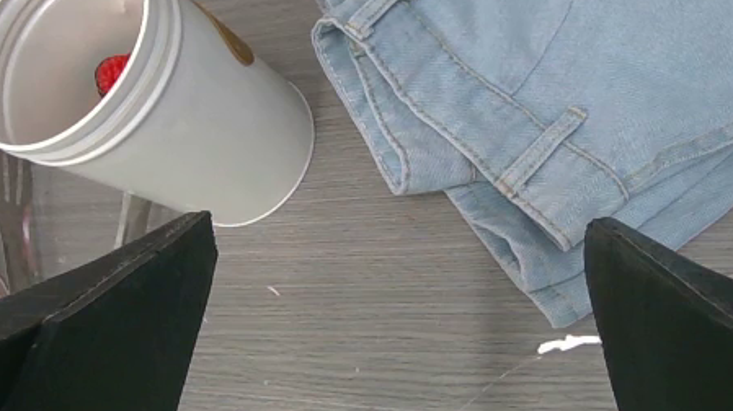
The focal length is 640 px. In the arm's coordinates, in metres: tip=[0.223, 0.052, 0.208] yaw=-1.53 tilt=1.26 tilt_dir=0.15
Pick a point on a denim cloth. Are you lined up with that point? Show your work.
Denim cloth: at (557, 48)
Spot straight below the gripper: (530, 320)
Gap right in the image ≈ 0.028 m
Gap up in the image ≈ 0.142 m
Image right, in the arm's axes = (cos(yaw), sin(yaw)) = (cos(-1.53), sin(-1.53)) = (0.041, -0.999)
Image up, in the arm's axes = (-sin(yaw), cos(yaw)) = (0.999, 0.041)
Move = gap right · image right + gap up · image up = 0.028 · (0.041, -0.999) + 0.142 · (0.999, 0.041) = (0.143, -0.022) m
Target = tip + move = (0.223, 0.052) + (0.143, -0.022) = (0.366, 0.030) m
Distance to move = √(0.143² + (-0.022)²) = 0.145 m
Lined up (within 0.02 m)? 0.145 ≥ 0.02, so no
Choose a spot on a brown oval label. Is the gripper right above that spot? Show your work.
Brown oval label: at (235, 43)
Spot straight below the gripper: (530, 320)
Gap right in the image ≈ -0.131 m
Gap up in the image ≈ 0.138 m
Image right, in the arm's axes = (cos(yaw), sin(yaw)) = (cos(-1.53), sin(-1.53)) = (0.041, -0.999)
Image up, in the arm's axes = (-sin(yaw), cos(yaw)) = (0.999, 0.041)
Move = gap right · image right + gap up · image up = -0.131 · (0.041, -0.999) + 0.138 · (0.999, 0.041) = (0.132, 0.137) m
Target = tip + move = (0.223, 0.052) + (0.132, 0.137) = (0.355, 0.189) m
Distance to move = √(0.132² + 0.137²) = 0.190 m
Lined up (within 0.02 m)? 0.190 ≥ 0.02, so no
